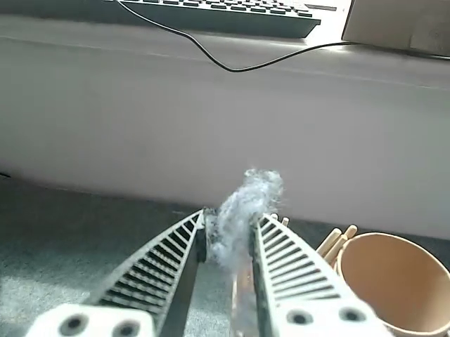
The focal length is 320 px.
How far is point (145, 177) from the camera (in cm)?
50.8
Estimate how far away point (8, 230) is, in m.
0.47
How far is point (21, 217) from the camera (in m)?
0.49
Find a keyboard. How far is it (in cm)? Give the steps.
Pixel: (260, 17)
Edge pixels: (136, 11), (320, 20)
Apparent size = sqrt((320 - 136)^2 + (20 - 11)^2) = 184 px
Actual size: about 18.4 cm
Distance from the camera = focal length * actual size / apparent size = 320 * 18.4 / 184 = 32.0 cm
